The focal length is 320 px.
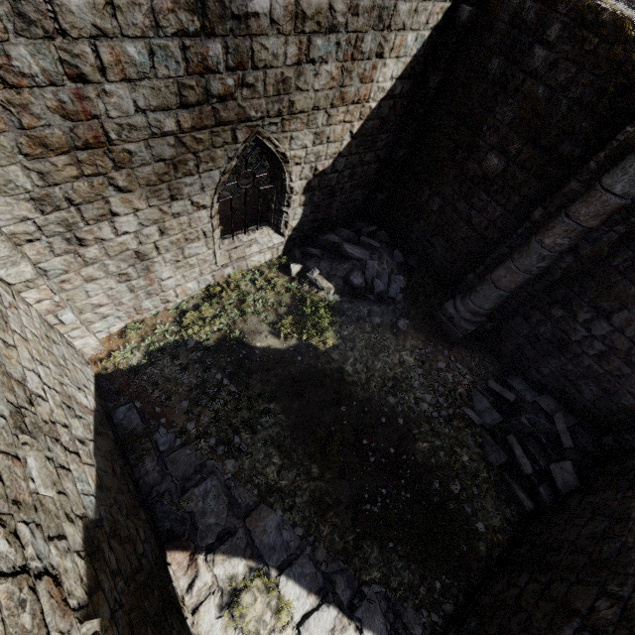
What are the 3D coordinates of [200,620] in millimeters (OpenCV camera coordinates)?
(-1978, 5143, 5387)

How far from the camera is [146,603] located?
13.2 ft

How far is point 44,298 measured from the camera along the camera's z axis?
5422 mm

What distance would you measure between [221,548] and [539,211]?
9034 mm

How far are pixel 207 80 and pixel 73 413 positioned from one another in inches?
208

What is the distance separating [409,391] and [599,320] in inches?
169

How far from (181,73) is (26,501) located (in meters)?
5.09

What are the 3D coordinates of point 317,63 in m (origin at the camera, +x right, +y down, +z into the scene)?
(-0.01, -4.26, 5.31)

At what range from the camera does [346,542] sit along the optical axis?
6.43 m

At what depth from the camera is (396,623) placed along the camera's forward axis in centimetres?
594

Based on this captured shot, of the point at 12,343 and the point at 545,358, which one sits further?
the point at 545,358

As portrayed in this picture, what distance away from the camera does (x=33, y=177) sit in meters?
4.23

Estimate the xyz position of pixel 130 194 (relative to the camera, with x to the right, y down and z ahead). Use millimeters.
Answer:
(-3095, -2028, 5254)

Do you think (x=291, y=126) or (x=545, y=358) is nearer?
(x=291, y=126)

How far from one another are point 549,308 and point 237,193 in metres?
9.36

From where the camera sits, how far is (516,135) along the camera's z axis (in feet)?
21.0

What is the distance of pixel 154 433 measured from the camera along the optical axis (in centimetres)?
673

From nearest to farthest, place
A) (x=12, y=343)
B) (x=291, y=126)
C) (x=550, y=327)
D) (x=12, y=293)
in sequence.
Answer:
(x=12, y=343) → (x=12, y=293) → (x=291, y=126) → (x=550, y=327)

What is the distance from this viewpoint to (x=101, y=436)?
18.1 ft

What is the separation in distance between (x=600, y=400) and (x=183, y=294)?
10303 mm

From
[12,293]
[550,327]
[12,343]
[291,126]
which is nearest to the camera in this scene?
[12,343]

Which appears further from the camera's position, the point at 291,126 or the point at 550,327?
the point at 550,327

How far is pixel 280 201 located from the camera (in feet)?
26.0
